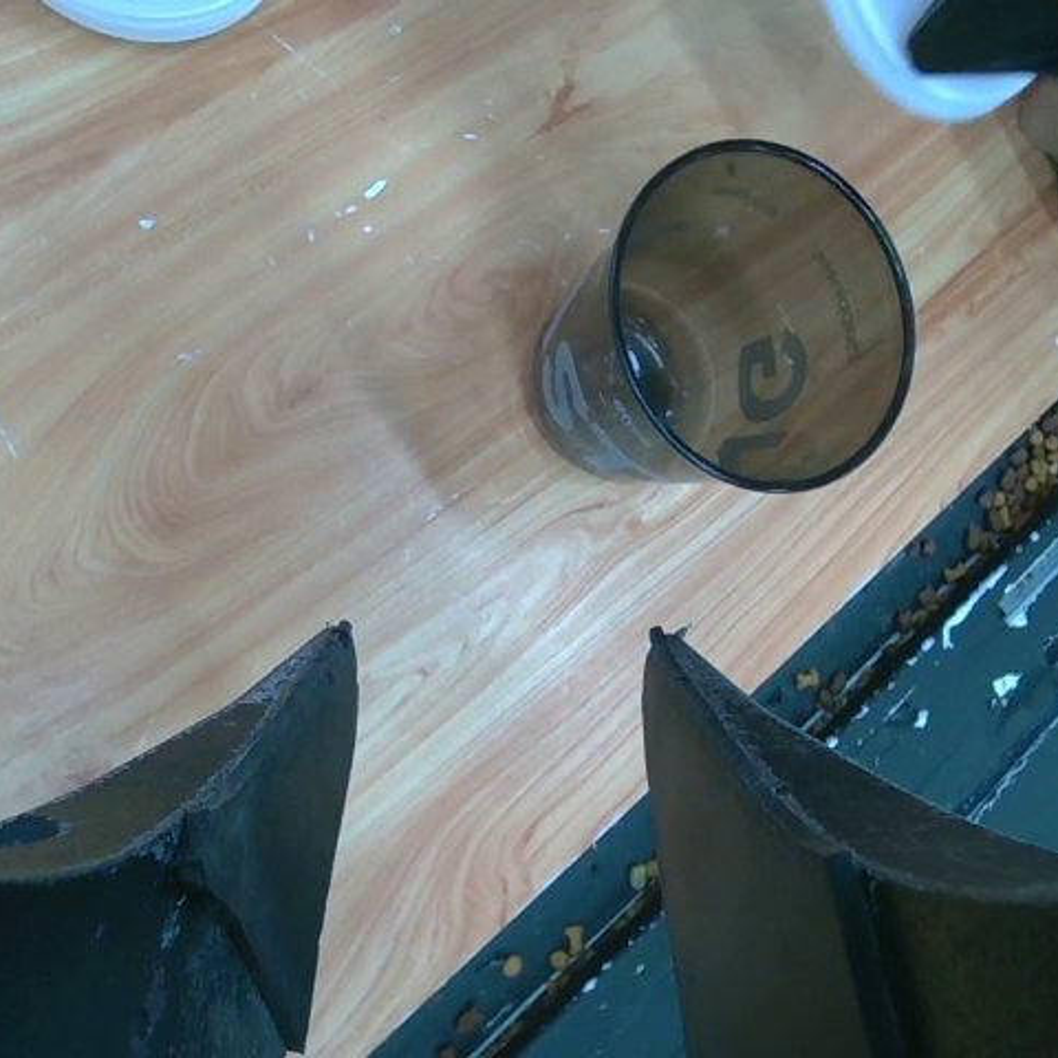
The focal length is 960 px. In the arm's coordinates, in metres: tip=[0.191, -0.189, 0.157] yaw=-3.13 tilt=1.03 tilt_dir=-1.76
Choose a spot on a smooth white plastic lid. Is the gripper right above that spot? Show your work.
Smooth white plastic lid: at (955, 98)
Where the gripper would land: (349, 644)
Gap right in the image ~ 0.144 m
Gap up in the image ~ 0.148 m
Image right, in the arm's axes = (cos(yaw), sin(yaw)) = (cos(-3.13), sin(-3.13)) = (-1.000, -0.012)
Image up, in the arm's axes = (-sin(yaw), cos(yaw)) = (0.012, -1.000)
Move = gap right * image right + gap up * image up = 0.144 * (-1.000, -0.012) + 0.148 * (0.012, -1.000) = (-0.142, -0.150) m
Target = tip + move = (0.191, -0.189) + (-0.142, -0.150) = (0.049, -0.339) m
Distance to move = sqrt((-0.142)**2 + (-0.150)**2) = 0.207 m
Lined up (within 0.02 m)? 0.207 >= 0.02, so no
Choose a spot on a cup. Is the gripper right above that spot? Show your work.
Cup: at (728, 340)
Where the gripper would land: (349, 644)
Gap right in the image ~ 0.115 m
Gap up in the image ~ 0.099 m
Image right, in the arm's axes = (cos(yaw), sin(yaw)) = (cos(-3.13), sin(-3.13)) = (-1.000, -0.012)
Image up, in the arm's axes = (-sin(yaw), cos(yaw)) = (0.012, -1.000)
Move = gap right * image right + gap up * image up = 0.115 * (-1.000, -0.012) + 0.099 * (0.012, -1.000) = (-0.114, -0.100) m
Target = tip + move = (0.191, -0.189) + (-0.114, -0.100) = (0.077, -0.289) m
Distance to move = sqrt((-0.114)**2 + (-0.100)**2) = 0.152 m
Lined up (within 0.02 m)? 0.152 >= 0.02, so no
